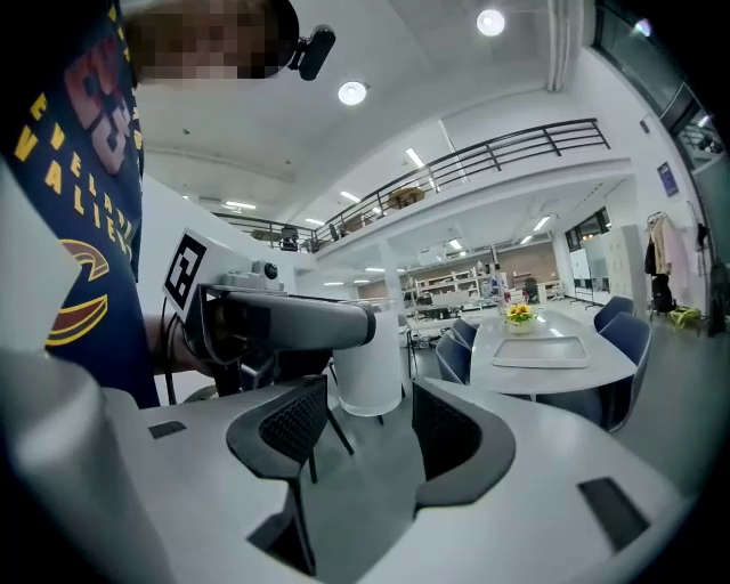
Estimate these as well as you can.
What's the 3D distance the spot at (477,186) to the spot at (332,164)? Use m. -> 4.09
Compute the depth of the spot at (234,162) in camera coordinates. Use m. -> 3.64
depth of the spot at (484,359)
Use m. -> 0.67
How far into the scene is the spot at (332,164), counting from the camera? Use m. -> 4.44
